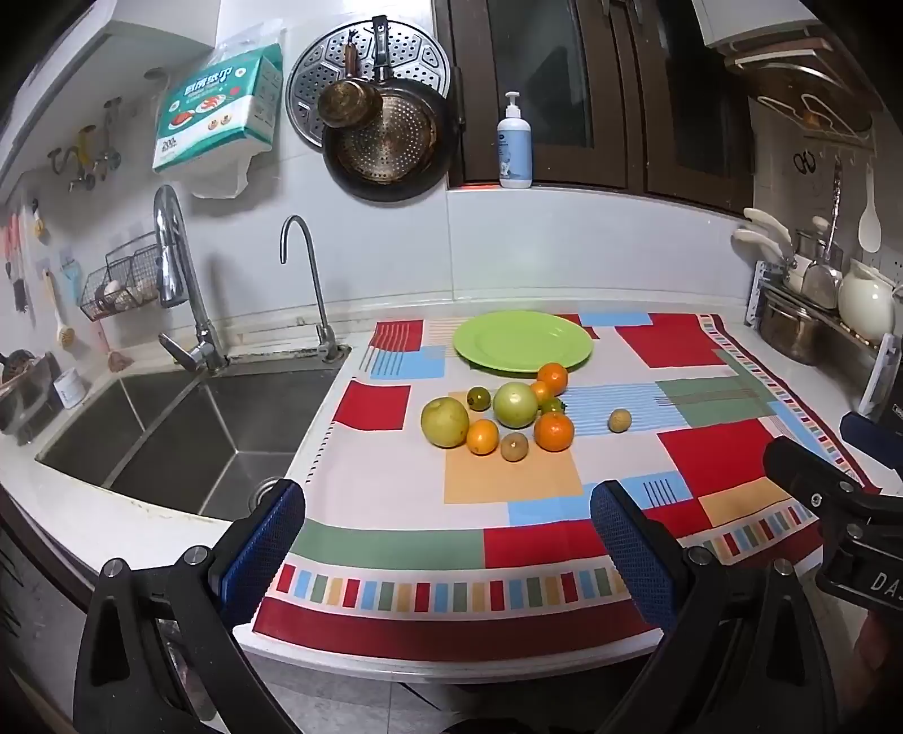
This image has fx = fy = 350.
1. The green plate located at (503, 340) is how far from the camera? In cm, please. Roughly is fine.
56 centimeters
2. Does the width of the large yellow-green fruit located at (443, 419) exceed 2.2 centimeters? Reply YES or NO.
YES
3. which is deeper the large yellow-green fruit located at (443, 419) or the soap bottle located at (515, 141)
the soap bottle
